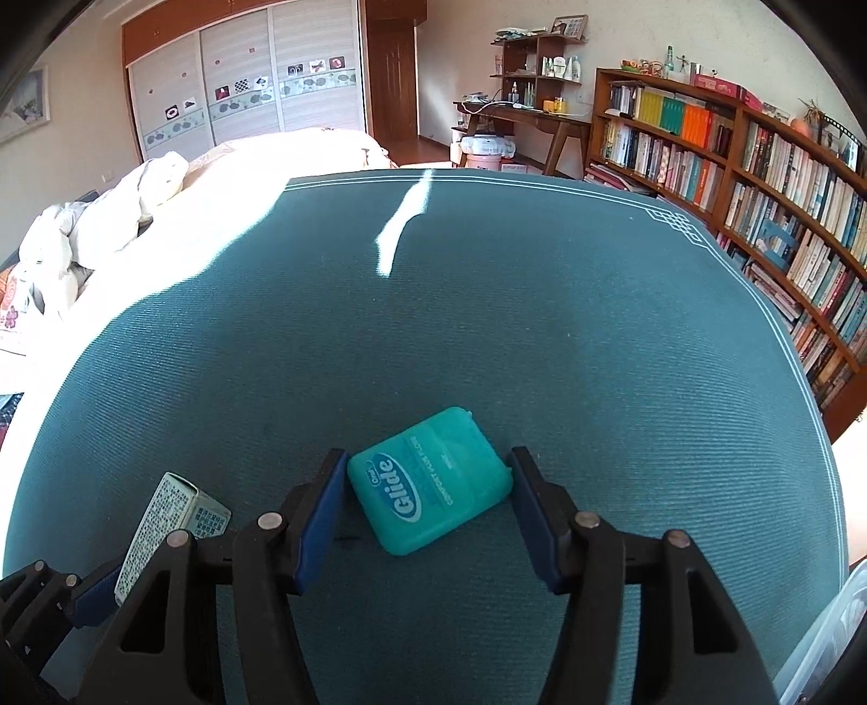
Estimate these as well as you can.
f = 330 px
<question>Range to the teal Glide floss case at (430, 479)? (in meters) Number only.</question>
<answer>0.104</answer>
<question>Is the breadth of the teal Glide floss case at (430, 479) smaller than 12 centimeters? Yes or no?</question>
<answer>Yes.</answer>
